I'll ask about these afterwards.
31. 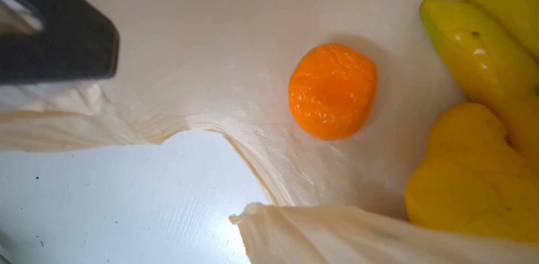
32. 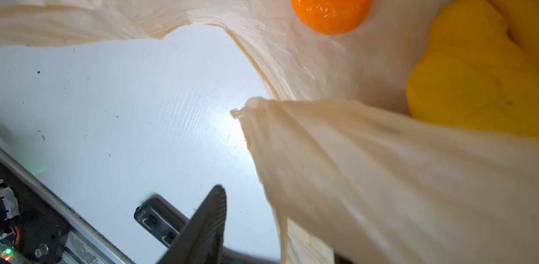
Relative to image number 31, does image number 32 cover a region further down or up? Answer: Down.
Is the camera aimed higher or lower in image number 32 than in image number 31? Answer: Lower.
